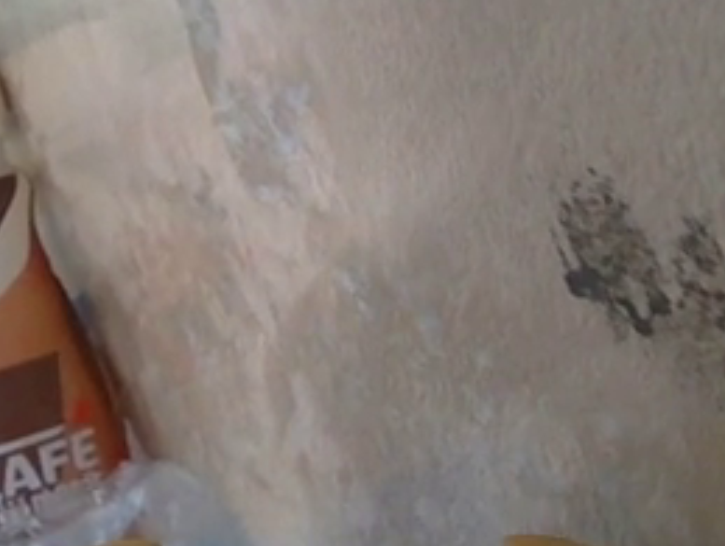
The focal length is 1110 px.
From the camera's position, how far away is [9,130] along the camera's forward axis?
0.882 feet

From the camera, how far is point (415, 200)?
106 millimetres

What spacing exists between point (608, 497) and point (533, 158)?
0.03 m

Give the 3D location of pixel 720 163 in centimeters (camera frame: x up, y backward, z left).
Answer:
(0.7, -6.9, -2.2)

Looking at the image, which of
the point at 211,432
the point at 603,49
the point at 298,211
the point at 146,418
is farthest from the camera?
the point at 146,418

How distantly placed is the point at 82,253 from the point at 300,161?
0.15 metres

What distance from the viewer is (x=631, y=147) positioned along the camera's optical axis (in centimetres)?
7.5

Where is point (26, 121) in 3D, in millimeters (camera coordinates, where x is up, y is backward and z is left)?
(37, -265, 82)

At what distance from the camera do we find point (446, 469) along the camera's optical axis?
123 millimetres

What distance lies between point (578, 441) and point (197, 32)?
0.242 feet

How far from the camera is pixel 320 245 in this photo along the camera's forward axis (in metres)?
0.13

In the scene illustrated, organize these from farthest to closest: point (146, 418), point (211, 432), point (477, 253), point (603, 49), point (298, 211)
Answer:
point (146, 418)
point (211, 432)
point (298, 211)
point (477, 253)
point (603, 49)

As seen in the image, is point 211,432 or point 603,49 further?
point 211,432

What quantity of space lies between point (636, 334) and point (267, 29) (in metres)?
0.06

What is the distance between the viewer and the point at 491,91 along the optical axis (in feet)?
0.29

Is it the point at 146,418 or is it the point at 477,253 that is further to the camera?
the point at 146,418

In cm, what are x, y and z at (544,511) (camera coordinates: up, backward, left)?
(-2.2, -10.7, -1.7)

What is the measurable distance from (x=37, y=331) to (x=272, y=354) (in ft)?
0.39

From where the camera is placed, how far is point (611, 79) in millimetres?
74

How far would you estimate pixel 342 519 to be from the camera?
16.2 centimetres

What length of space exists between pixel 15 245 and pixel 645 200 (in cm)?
21.5

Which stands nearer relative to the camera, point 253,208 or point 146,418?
point 253,208

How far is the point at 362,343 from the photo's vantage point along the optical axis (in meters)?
0.13
